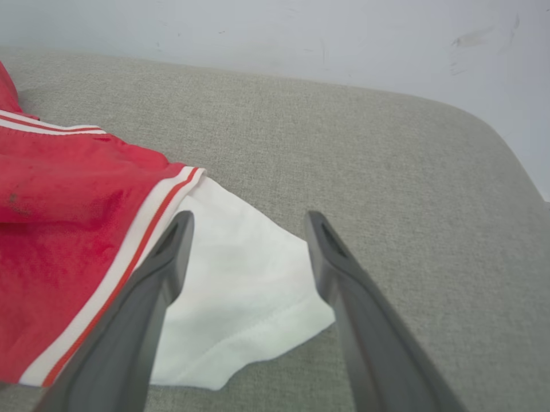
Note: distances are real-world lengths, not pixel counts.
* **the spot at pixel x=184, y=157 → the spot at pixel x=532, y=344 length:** 0.259 metres
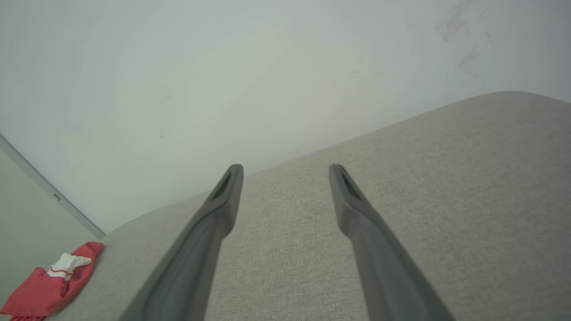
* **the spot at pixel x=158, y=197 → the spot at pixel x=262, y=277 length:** 0.718 metres
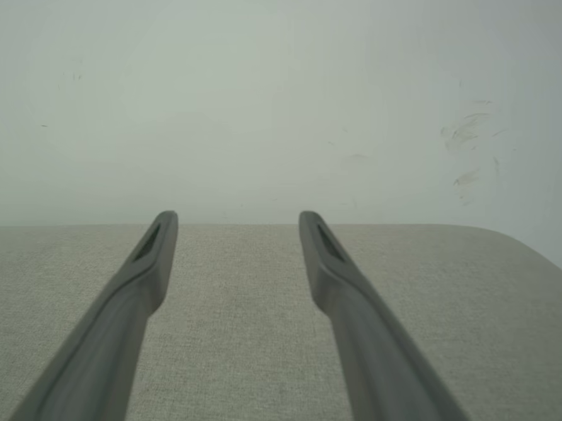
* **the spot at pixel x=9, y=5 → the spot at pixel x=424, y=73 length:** 0.779 metres
